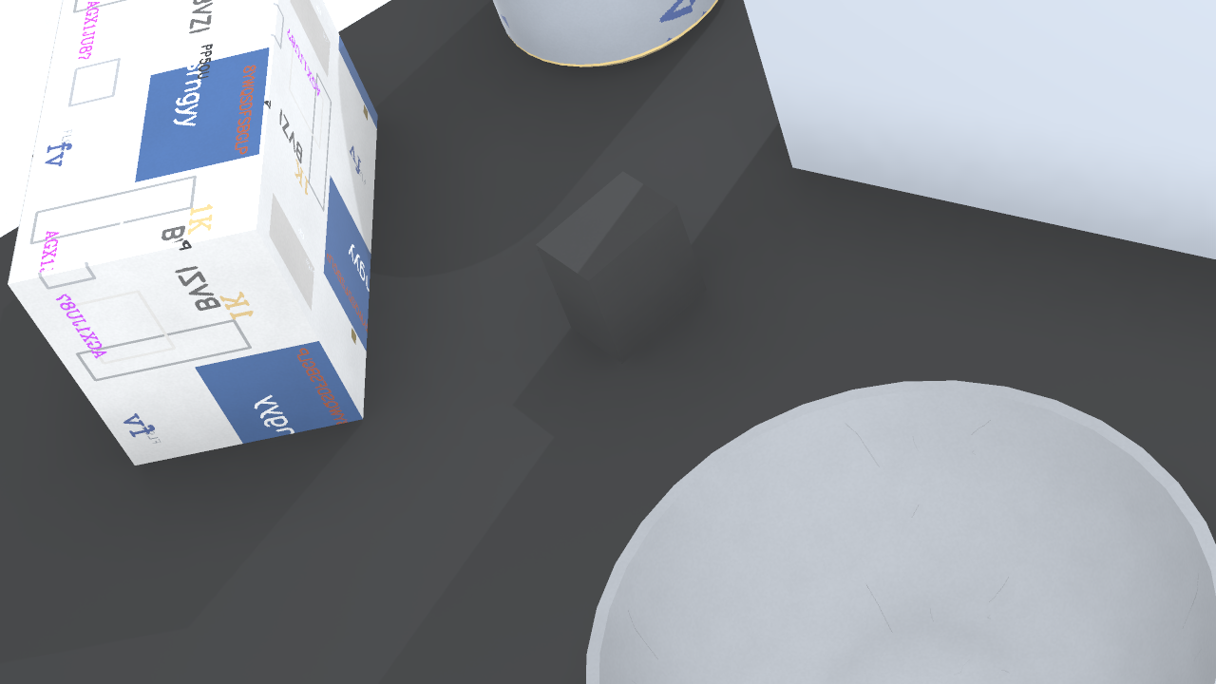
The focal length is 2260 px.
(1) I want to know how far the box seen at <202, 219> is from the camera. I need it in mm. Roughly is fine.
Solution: 561
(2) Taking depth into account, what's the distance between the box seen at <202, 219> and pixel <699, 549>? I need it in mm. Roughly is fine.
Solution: 151
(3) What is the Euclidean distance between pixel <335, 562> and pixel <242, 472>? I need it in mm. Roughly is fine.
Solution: 46
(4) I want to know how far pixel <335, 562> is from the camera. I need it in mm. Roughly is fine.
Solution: 582
